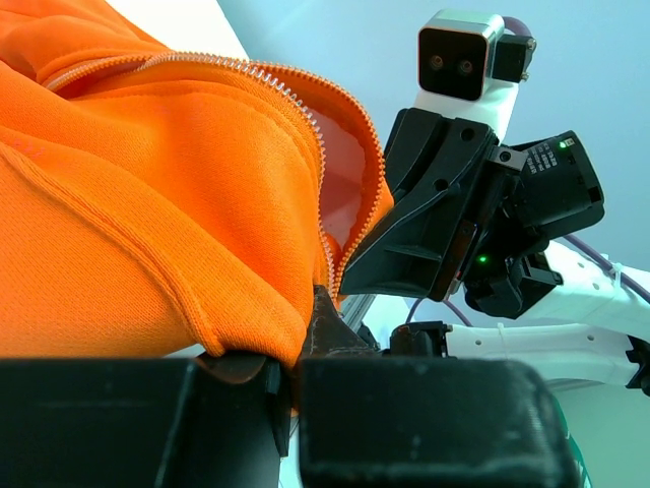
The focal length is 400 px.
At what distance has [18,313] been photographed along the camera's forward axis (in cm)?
8.1

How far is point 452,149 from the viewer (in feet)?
0.711

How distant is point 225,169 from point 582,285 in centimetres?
35.1

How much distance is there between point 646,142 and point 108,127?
0.752 metres

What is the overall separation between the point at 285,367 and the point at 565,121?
2.313 feet

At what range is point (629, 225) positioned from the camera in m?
0.643

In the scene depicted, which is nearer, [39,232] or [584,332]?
[39,232]

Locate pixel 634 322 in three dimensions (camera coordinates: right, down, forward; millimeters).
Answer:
(300, 71, 373)

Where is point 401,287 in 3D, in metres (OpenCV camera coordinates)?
(0.048, 0.022, 0.226)

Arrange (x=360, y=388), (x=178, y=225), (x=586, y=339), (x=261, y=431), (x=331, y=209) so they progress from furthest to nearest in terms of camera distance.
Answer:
(x=586, y=339), (x=331, y=209), (x=178, y=225), (x=261, y=431), (x=360, y=388)

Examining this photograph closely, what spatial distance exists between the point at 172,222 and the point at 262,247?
21mm

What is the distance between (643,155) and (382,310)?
47.6 centimetres

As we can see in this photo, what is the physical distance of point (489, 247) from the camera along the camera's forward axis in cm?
32.3

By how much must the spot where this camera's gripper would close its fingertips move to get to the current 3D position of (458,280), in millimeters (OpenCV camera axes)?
(89, 2, 88)

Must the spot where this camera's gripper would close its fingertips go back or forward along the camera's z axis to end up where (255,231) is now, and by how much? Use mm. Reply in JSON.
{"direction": "back", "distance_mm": 52}

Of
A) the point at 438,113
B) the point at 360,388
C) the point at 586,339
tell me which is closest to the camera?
the point at 360,388

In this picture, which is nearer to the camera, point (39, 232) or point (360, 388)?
point (360, 388)

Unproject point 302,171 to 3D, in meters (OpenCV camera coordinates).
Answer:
(-0.004, -0.022, 0.117)

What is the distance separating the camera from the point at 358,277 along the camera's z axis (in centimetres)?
18.8

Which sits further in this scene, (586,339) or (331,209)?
(586,339)

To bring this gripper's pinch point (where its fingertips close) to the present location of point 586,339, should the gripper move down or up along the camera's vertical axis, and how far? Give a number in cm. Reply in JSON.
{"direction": "down", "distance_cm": 8.5}

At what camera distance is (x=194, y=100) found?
0.378 ft

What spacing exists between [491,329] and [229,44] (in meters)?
0.592

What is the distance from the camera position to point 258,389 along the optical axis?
64 mm

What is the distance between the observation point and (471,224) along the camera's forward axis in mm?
227

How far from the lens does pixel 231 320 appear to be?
0.080 m

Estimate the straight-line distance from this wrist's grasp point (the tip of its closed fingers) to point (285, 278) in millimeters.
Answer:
54
